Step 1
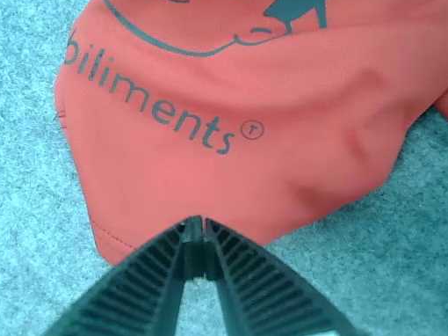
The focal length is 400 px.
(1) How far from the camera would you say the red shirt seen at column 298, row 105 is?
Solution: 17.3 centimeters
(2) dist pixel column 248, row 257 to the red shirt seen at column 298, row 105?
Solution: 8.8 centimeters
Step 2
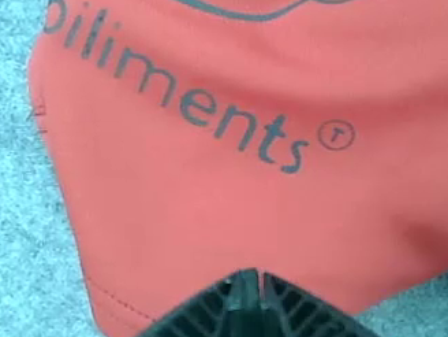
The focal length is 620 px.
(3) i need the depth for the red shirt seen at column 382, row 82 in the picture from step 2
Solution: 17.0 centimeters
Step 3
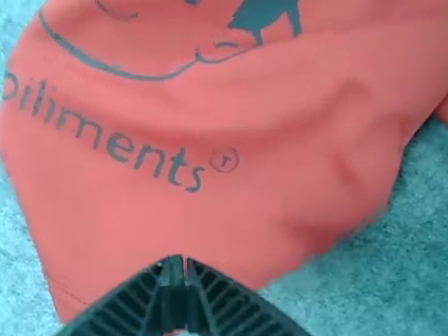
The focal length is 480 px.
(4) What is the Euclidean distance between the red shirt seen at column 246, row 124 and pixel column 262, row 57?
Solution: 2.5 centimeters
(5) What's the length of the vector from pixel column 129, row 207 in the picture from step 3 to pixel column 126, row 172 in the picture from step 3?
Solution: 1.4 centimeters
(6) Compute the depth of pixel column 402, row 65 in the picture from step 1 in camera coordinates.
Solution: 15.8 centimeters
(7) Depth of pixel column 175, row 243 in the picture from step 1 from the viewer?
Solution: 11.9 centimeters
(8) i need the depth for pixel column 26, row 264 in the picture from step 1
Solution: 21.2 centimeters
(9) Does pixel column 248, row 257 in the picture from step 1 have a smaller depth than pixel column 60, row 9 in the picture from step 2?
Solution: yes
